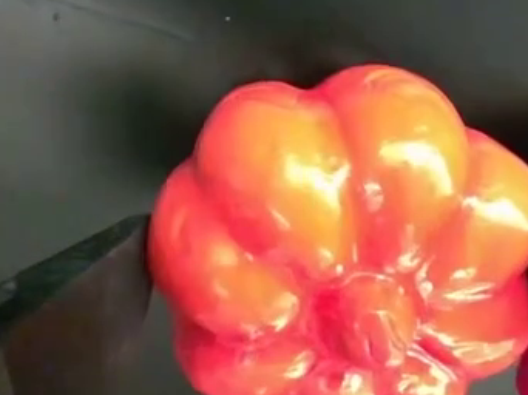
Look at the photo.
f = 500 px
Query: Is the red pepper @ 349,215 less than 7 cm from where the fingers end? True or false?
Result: true
